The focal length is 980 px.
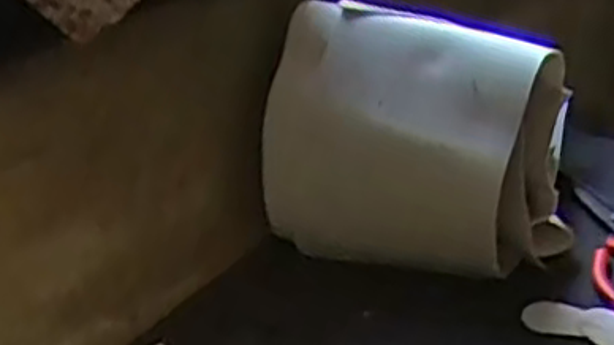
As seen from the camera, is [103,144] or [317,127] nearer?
[103,144]

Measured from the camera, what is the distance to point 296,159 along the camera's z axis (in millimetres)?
623

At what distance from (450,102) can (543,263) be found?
132mm

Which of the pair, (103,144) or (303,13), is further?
(303,13)

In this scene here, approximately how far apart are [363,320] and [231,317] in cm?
7.9

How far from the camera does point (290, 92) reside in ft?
2.04

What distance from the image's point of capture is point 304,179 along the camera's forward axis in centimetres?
62.5

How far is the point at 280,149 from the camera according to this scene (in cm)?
62.8

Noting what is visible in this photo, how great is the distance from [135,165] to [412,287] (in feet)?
0.62

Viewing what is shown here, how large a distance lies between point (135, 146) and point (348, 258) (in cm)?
16.2

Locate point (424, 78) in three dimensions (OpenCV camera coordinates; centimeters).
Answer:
(6.8, -5.5, 56.9)

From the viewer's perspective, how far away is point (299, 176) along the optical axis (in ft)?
2.06

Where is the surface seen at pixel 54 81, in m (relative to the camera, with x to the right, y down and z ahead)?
(-0.123, -0.044, 0.497)

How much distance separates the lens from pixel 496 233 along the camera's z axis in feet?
1.94

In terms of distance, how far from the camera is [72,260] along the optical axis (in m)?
0.54

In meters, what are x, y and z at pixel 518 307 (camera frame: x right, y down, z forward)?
(0.130, 0.083, 0.593)

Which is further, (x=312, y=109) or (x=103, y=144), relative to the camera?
(x=312, y=109)

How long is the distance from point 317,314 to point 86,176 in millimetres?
160

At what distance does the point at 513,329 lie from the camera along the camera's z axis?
22.20 inches

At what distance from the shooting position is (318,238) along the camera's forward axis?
646 millimetres

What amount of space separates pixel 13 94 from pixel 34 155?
3.4cm
